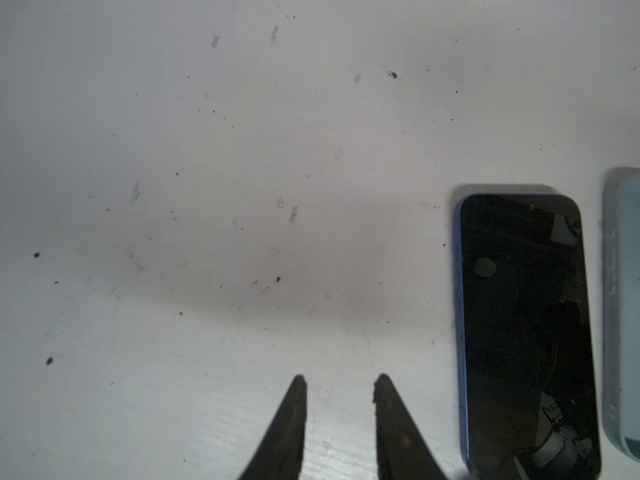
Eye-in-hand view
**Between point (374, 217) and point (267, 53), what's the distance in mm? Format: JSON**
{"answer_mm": 124}

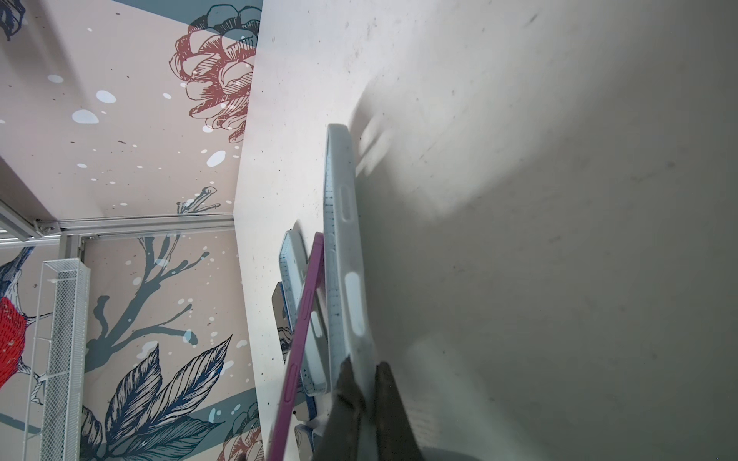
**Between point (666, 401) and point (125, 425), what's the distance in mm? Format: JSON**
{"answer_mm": 874}

